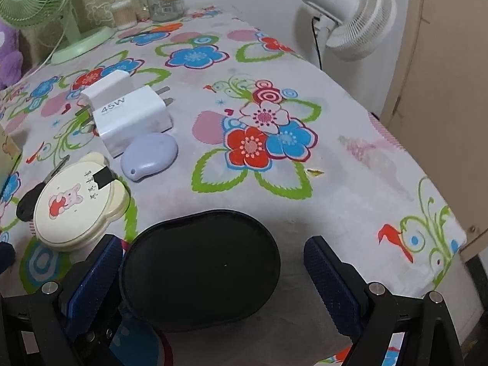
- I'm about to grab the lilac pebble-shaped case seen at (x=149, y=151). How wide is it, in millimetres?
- Approximately 43 mm
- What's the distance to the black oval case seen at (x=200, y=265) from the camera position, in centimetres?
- Approximately 9.7 cm
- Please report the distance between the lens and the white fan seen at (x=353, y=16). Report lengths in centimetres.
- Approximately 45.0 cm
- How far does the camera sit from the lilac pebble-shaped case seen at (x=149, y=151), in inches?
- Approximately 6.4 in
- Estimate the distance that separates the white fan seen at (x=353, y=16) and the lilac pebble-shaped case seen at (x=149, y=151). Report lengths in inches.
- Approximately 25.7 in
